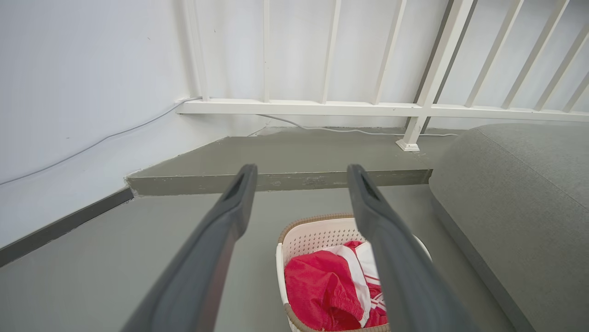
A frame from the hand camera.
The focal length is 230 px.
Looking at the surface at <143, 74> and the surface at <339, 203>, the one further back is the surface at <339, 203>.
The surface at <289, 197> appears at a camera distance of 0.743 metres.
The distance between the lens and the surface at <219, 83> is 0.775 metres.
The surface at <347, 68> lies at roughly 0.943 metres from the camera.
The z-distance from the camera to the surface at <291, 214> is 0.687 metres.
